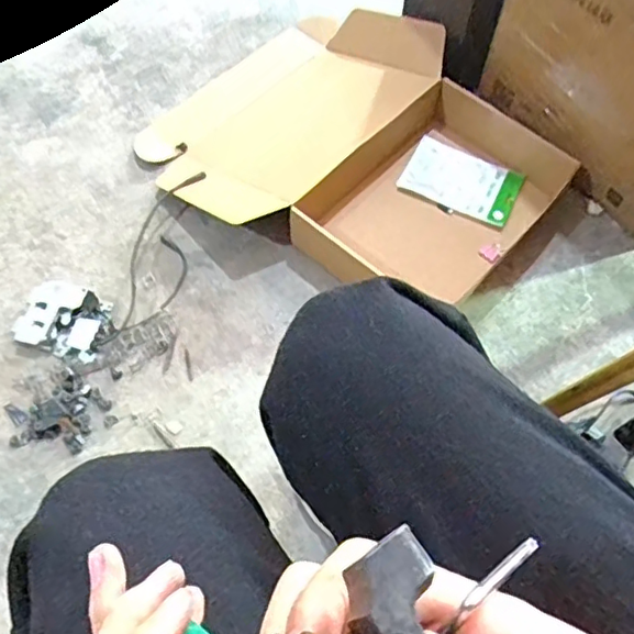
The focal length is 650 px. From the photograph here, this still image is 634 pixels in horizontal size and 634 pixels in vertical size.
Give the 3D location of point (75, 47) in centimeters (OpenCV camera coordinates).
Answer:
(-43.4, -48.4, 117.7)

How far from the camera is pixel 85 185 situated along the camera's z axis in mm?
1028

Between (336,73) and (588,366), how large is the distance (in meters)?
0.640

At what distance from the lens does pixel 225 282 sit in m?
0.962

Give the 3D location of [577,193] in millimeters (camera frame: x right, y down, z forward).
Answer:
(416, -196, 1043)

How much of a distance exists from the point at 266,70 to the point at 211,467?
954 millimetres

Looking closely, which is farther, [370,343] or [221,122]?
[221,122]

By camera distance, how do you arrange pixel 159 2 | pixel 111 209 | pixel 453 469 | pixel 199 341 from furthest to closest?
pixel 159 2, pixel 111 209, pixel 199 341, pixel 453 469

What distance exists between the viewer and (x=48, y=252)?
3.174ft

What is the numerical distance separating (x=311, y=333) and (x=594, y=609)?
193 mm

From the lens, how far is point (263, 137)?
3.533 feet

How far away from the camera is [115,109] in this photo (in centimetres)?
110.3

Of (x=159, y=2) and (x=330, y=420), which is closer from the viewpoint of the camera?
(x=330, y=420)

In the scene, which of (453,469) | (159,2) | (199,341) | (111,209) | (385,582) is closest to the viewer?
(385,582)

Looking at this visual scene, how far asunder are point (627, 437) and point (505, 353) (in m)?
0.193

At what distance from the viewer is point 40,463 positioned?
829mm

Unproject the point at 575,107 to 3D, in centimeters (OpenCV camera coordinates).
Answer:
(37.9, -30.8, 96.3)

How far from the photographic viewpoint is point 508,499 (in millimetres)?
314

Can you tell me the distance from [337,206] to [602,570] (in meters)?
0.751

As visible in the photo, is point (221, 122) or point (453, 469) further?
point (221, 122)

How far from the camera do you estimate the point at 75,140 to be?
3.507 feet

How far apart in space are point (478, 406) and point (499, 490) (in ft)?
0.139

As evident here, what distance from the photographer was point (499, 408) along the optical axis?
0.332 meters
